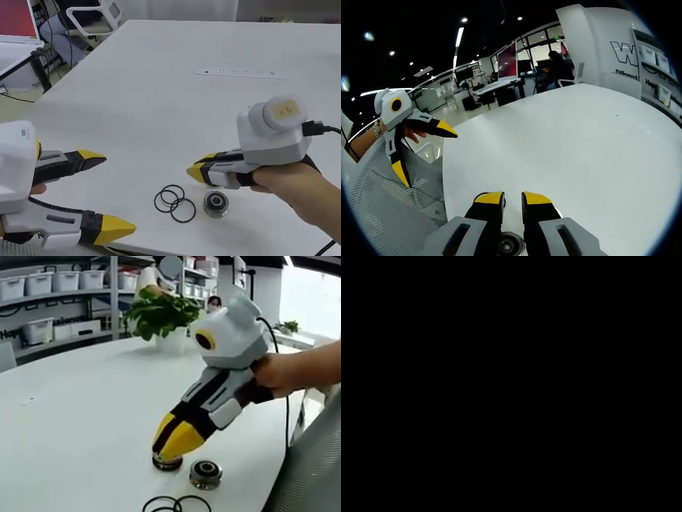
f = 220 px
The z-distance from the camera to the metal wheel located at x=205, y=473 is 9.6 inches.
Point x=227, y=278 appears at a camera distance of 211.2 inches.
As far as I can tell, point x=196, y=264 is 160.6 inches from the camera.
Relative to the camera, point x=147, y=374 sits at a depth of 26.7 inches.
Looking through the camera, point x=220, y=332 is about 8.7 inches away.
